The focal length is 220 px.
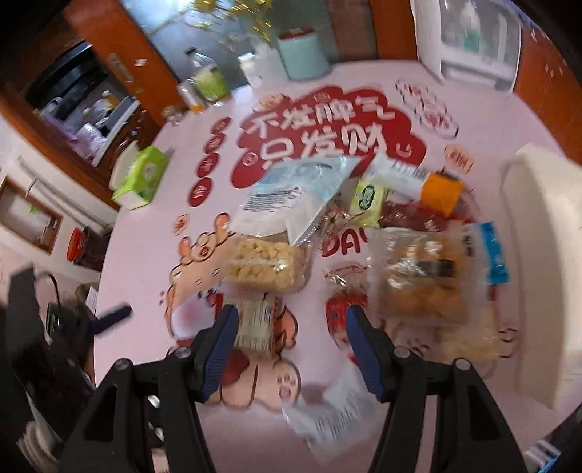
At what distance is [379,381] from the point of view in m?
0.068

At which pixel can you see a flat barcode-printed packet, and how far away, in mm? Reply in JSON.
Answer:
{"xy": [255, 320], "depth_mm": 231}

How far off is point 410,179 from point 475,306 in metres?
0.159

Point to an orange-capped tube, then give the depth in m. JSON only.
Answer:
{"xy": [440, 191], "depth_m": 0.201}

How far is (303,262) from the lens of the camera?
0.243 m

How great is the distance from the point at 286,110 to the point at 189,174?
0.776 feet

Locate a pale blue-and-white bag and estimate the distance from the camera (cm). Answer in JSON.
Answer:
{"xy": [295, 193], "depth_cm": 21.8}

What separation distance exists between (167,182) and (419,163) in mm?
481

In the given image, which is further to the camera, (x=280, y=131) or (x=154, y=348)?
(x=280, y=131)

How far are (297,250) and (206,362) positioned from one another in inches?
6.92

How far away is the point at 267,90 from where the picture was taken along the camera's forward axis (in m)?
0.455

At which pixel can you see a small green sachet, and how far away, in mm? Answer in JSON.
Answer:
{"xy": [367, 198], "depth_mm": 248}

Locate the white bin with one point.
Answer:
(538,255)

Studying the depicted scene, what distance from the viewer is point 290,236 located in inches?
7.99

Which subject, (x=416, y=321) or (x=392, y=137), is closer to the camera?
(x=416, y=321)

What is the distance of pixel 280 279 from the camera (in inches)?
9.10

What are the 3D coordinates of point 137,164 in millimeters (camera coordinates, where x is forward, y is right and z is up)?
(376, -339, 189)

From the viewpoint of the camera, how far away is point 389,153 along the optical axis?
0.282 m

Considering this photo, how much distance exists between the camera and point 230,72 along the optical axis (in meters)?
0.461

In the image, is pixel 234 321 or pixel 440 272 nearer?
pixel 234 321

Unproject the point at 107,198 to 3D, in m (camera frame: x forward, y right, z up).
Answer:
(0.948, -1.078, 0.304)

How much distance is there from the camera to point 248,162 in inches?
13.88

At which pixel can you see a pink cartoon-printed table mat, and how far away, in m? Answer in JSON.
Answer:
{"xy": [146, 233], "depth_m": 0.375}
